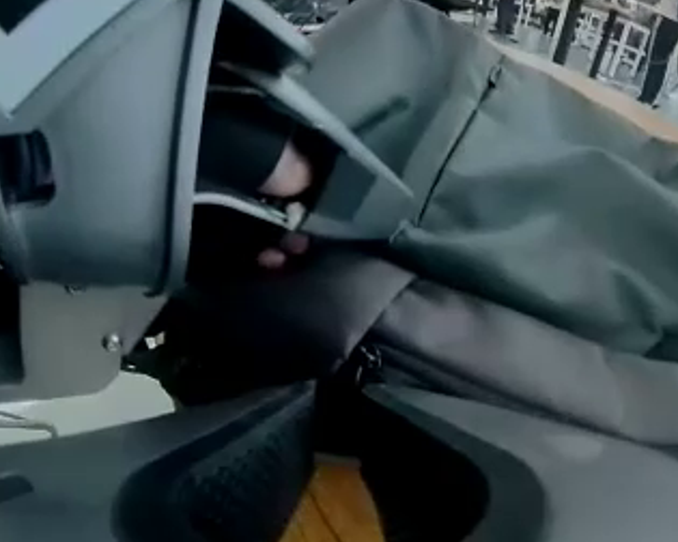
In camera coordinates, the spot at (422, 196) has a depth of 184 millimetres.
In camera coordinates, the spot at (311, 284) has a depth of 140 millimetres.
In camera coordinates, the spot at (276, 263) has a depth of 145 millimetres.
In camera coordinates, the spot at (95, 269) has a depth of 69 millimetres.
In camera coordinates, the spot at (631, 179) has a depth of 153 millimetres.
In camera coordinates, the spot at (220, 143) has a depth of 86 millimetres.
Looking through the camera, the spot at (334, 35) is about 207 millimetres away.
